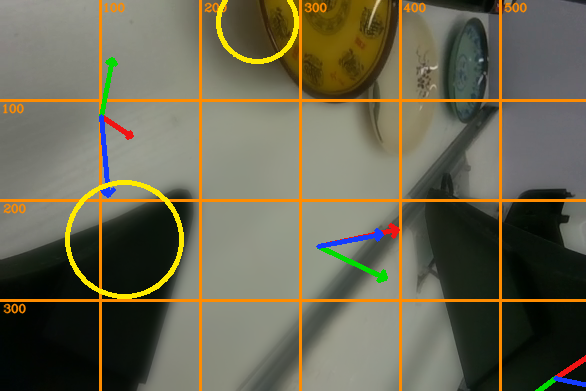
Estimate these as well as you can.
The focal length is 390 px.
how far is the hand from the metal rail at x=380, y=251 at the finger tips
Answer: 0.323 m
